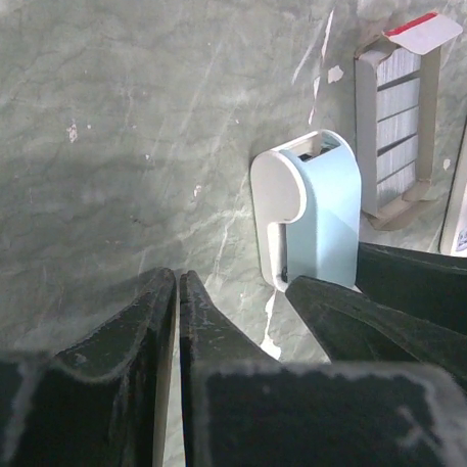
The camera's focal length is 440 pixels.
Ignore everything else; how wide is the smaller blue stapler near column 306, row 180? Reply in plain English. Measured across, the smaller blue stapler near column 306, row 180 comes to 3.6 centimetres.
How far is the smaller blue stapler near column 306, row 180 from me, looking through this camera? Reply in plain English. From where the picture was taken, the smaller blue stapler near column 306, row 180 is about 13.9 centimetres away.
